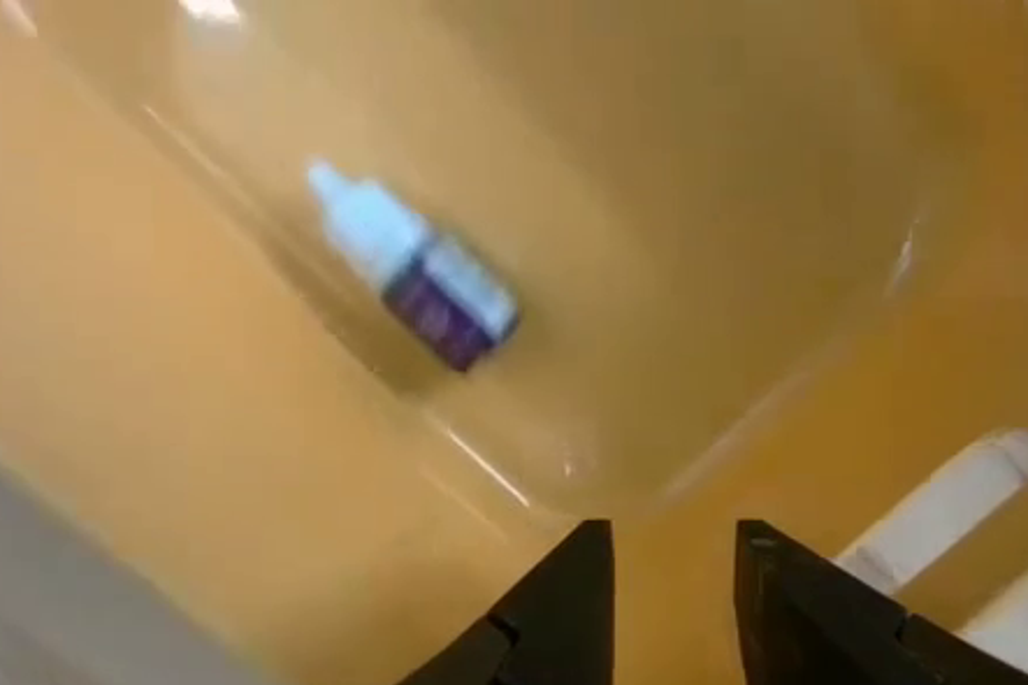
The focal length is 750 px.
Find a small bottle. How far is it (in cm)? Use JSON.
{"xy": [444, 298], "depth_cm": 15.1}
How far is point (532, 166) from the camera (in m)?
0.156
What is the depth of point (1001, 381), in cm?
12.7
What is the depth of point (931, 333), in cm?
14.8
